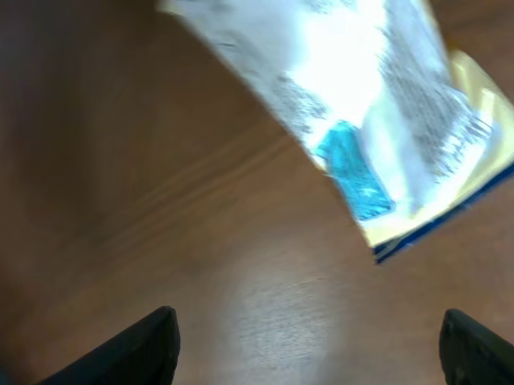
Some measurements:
the packet left/right of gripper ... Right
fingers to the packet forward along the gripper's pointing direction ... 107 millimeters
Hand cam up/down from the gripper's centerline for the packet ... Up
